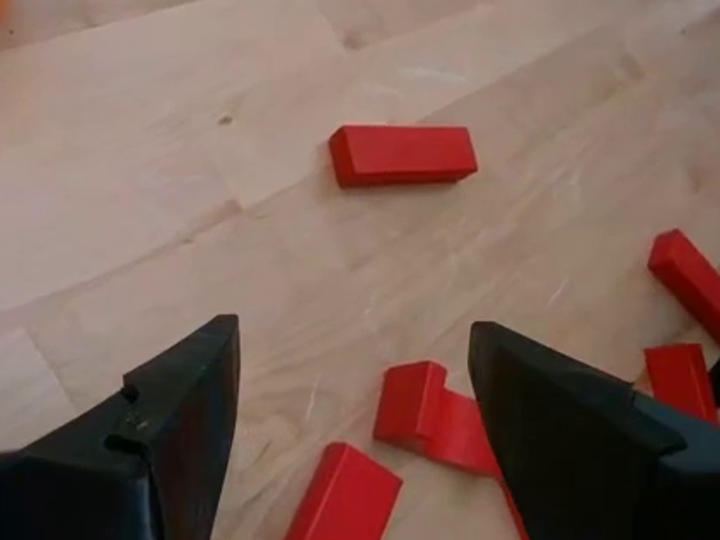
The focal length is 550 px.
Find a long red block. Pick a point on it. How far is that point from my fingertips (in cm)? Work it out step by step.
Where the fingertips would meet: pixel (359, 350), depth ≈ 11.0 cm
Long red block: pixel (681, 267), depth ≈ 33.9 cm
Ahead = object depth - fingertip depth = 33.9 - 11.0 = 22.9 cm
Right of the fingertips ≈ 22.1 cm
Down from the fingertips ≈ -1.0 cm
Total distance = sqrt(ahead^2 + right^2 + down^2) = sqrt(22.9^2 + 22.1^2 + (-1.0)^2) = 31.8 cm
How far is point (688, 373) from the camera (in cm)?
30.7
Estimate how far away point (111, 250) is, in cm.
20.4
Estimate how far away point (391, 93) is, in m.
0.290
